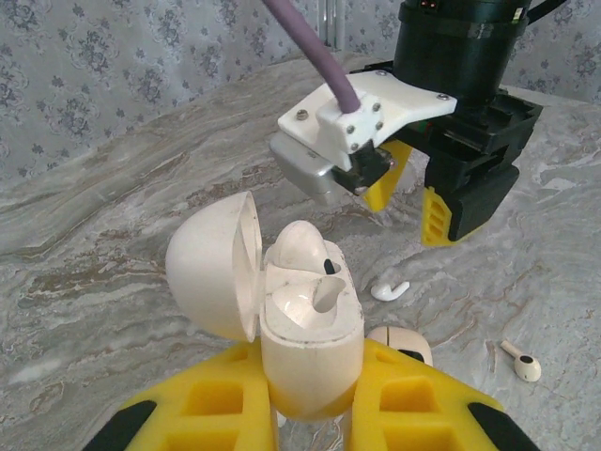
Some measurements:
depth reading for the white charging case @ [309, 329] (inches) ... 2.7
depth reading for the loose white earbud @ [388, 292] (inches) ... 11.4
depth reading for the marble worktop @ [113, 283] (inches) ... 12.5
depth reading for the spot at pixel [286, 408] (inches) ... 2.7
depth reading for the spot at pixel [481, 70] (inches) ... 6.8
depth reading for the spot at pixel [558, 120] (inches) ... 19.2
